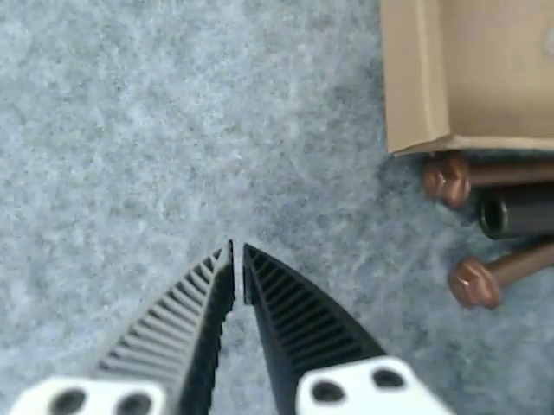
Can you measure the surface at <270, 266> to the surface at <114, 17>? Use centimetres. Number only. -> 10.9
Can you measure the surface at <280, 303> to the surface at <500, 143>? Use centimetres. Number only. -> 7.5
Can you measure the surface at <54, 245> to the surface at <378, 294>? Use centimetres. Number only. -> 12.8
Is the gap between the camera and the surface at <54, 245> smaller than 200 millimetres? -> Yes
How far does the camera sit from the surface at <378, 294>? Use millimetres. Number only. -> 151
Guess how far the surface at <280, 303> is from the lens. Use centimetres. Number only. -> 9.9
